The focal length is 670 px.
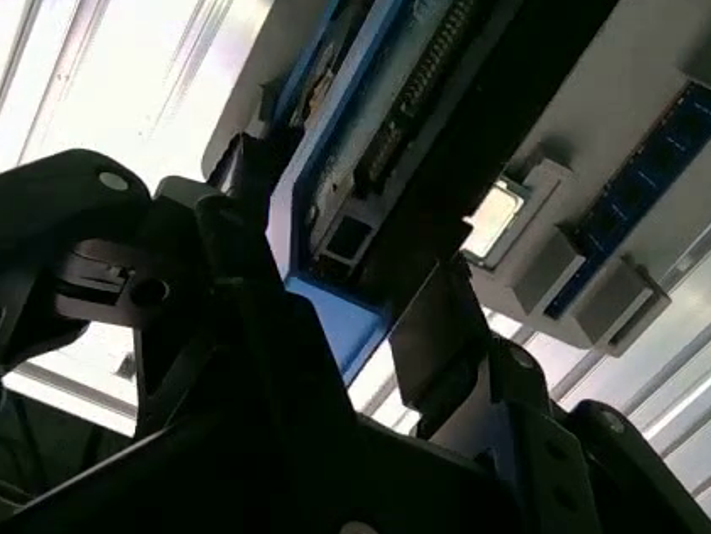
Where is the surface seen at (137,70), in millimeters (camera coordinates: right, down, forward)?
(-85, -77, 255)

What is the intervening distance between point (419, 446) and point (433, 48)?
0.064 meters

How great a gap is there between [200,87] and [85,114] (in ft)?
0.160

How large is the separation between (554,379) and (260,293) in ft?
0.946

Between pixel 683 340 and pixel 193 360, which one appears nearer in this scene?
pixel 193 360

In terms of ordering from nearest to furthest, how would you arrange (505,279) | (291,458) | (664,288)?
(291,458) < (505,279) < (664,288)

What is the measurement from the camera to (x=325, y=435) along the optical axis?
0.248 feet

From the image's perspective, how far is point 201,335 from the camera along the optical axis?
9.4 cm

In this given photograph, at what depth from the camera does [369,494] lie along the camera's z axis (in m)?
0.071

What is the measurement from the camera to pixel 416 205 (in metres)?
0.120

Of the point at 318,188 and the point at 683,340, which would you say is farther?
the point at 683,340

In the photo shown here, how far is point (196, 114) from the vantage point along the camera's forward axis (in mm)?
266

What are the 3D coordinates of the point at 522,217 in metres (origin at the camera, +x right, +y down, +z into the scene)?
(0.068, -0.021, 0.283)

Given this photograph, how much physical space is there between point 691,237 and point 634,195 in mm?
53

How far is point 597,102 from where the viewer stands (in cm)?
26.9

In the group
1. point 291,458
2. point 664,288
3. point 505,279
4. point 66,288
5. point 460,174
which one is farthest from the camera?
point 664,288

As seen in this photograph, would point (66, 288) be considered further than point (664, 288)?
No

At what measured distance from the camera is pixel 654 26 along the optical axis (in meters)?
0.256

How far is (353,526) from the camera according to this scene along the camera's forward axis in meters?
0.067

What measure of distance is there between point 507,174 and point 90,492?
239 millimetres

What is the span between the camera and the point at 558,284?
0.939 ft

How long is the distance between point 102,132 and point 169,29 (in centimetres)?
5.2

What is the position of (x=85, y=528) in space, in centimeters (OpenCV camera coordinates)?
(-2.5, 2.4, 6.1)
